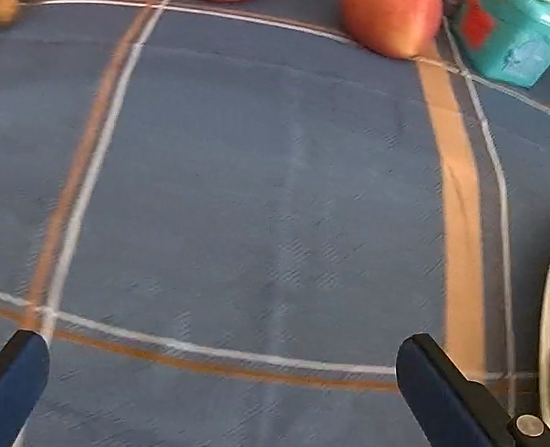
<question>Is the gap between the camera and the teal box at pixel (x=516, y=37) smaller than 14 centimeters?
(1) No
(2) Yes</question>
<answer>(1) No</answer>
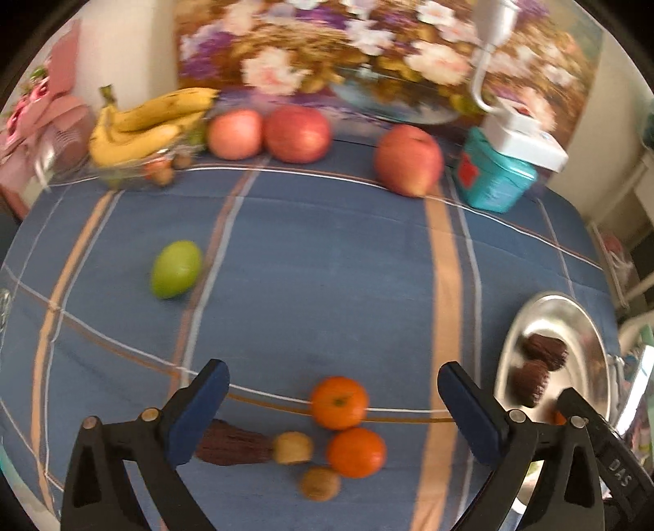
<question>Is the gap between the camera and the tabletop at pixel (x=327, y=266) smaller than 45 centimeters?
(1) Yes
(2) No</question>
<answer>(1) Yes</answer>
